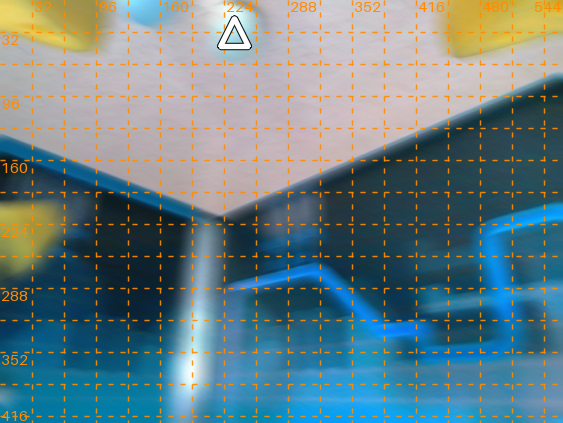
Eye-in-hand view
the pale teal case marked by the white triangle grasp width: 41 mm
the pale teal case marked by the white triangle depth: 381 mm
